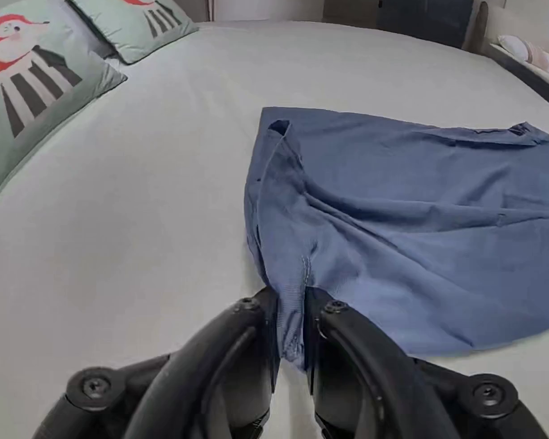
Straight-line distance, the surface at [135, 242] to the surface at [378, 256]: 21 cm.
The camera depth at the surface at [430, 294] is 16 cm.
The straight-line distance between the surface at [445, 26] and the surface at [132, 122] is 309 cm.
In camera coordinates, the surface at [378, 256] has a depth of 18 cm.
Of the surface at [477, 10] and the surface at [225, 231], the one in front from the camera's view is the surface at [225, 231].
Of the surface at [132, 122] and the surface at [445, 26], the shallower in depth is the surface at [132, 122].
